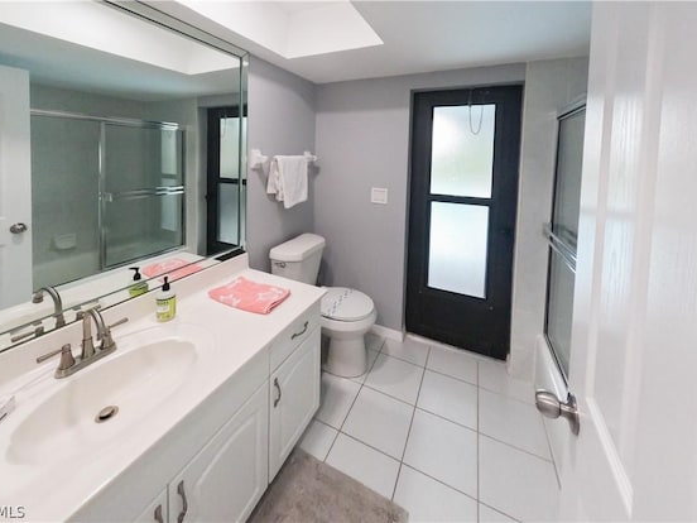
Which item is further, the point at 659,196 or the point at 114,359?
the point at 114,359

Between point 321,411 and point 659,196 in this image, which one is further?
point 321,411

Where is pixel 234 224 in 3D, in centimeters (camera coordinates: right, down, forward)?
(-66, -22, 201)

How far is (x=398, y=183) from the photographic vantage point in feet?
8.35

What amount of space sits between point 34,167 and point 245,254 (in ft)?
3.48

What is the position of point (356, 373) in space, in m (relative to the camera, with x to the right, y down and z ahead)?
(0.05, 0.74, 2.32)

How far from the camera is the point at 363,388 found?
2.21m

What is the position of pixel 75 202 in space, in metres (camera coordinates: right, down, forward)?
(-0.96, -0.21, 1.20)

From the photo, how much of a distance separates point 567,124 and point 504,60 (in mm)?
529

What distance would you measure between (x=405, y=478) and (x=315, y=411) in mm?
520

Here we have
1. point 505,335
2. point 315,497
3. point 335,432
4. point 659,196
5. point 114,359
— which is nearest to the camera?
point 659,196

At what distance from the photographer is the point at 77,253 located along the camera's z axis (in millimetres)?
1244

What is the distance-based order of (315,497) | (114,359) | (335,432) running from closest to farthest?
(114,359)
(315,497)
(335,432)

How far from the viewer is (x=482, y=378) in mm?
2354

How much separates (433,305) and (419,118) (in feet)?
4.56

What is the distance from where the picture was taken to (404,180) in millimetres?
2520

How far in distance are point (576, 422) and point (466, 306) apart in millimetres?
1953

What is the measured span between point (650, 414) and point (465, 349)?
2.37 meters

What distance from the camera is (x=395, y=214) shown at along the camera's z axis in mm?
2595

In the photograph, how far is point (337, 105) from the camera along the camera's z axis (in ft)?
8.66

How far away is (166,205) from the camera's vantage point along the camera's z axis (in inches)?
62.5

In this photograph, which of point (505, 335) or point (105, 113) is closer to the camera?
point (105, 113)

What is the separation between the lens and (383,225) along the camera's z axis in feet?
8.71
